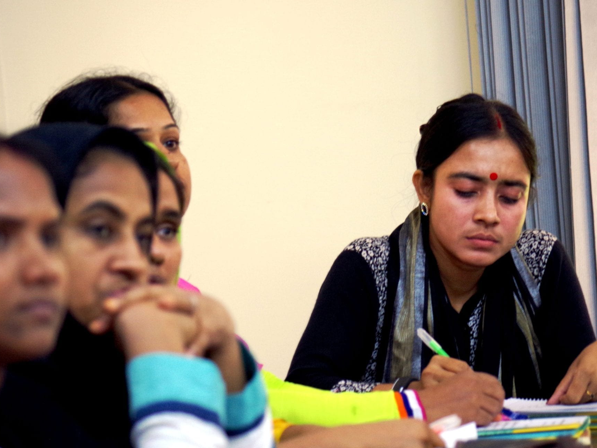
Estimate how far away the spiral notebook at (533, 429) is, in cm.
239.0
